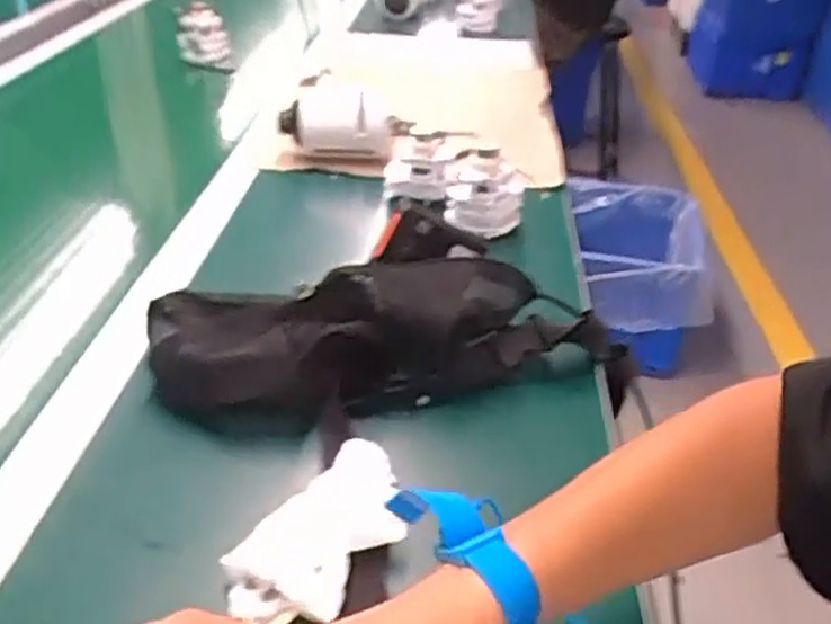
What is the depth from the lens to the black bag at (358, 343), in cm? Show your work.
Opposite edges: (152, 378), (624, 346)
Real size across the view ≈ 33.8 cm
Size in the image = √((624 − 152)² + (378 − 346)²) = 473 px
Focal length ≈ 810 px
Depth = focal length × real size / size in the image = 810 × 33.8 / 473 = 57.9 cm
